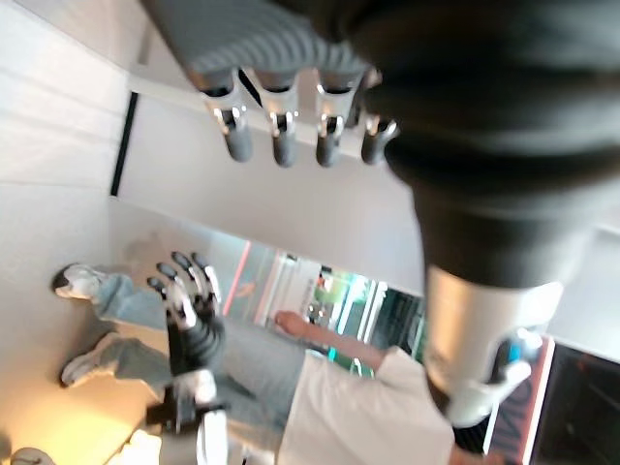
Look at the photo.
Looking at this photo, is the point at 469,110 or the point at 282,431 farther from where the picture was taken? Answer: The point at 282,431
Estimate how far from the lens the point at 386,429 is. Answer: 83.7 cm
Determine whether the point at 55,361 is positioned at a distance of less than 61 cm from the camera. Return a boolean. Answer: False
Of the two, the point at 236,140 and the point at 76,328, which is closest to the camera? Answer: The point at 236,140
